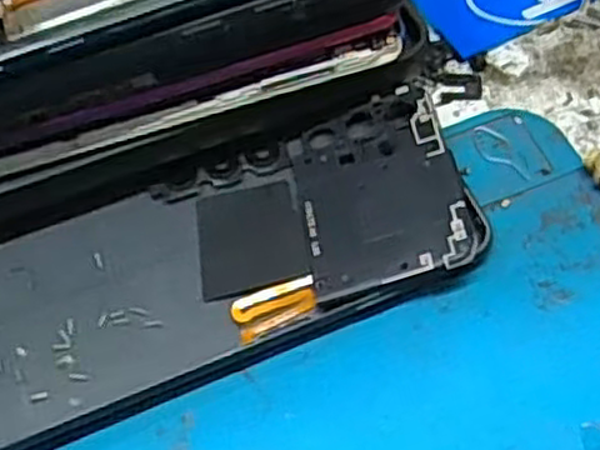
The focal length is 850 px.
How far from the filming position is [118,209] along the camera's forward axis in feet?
0.888

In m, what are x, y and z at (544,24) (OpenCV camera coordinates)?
(0.089, -0.073, 0.299)

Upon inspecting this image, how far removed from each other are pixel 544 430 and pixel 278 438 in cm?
6.9

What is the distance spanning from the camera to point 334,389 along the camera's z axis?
234 mm

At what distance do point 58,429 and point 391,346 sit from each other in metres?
0.089

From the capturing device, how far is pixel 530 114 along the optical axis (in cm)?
27.7

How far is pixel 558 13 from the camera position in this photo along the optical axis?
0.301 metres

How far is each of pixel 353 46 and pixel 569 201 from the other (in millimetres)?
82

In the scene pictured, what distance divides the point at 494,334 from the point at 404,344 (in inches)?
1.00

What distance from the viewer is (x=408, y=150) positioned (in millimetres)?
258

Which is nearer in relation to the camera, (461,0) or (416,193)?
(416,193)

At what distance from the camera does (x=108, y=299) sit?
0.831ft

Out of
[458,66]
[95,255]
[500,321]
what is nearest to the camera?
[500,321]

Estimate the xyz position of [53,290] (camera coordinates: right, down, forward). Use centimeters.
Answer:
(-6.8, 1.8, 25.7)

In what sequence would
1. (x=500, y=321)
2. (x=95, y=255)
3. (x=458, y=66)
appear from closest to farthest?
1. (x=500, y=321)
2. (x=95, y=255)
3. (x=458, y=66)

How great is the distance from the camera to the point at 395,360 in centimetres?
23.5

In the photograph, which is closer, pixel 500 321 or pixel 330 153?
pixel 500 321

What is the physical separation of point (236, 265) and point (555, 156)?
0.346ft

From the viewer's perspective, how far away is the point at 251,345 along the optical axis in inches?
9.38

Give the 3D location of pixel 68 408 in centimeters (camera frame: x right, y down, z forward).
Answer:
(-5.9, 4.8, 23.8)

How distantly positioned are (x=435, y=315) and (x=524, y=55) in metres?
0.109

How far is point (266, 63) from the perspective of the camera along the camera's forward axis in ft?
0.834

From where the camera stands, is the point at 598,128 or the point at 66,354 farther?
the point at 598,128
